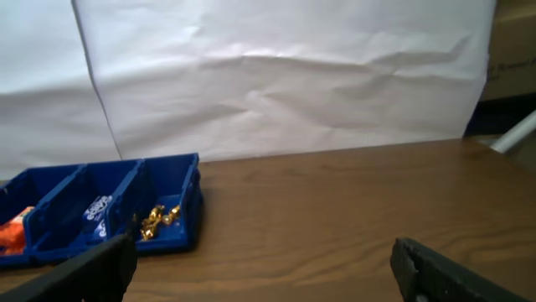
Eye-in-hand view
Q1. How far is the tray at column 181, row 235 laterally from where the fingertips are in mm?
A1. Left by 115 millimeters

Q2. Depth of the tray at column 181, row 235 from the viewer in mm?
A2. 359 millimeters

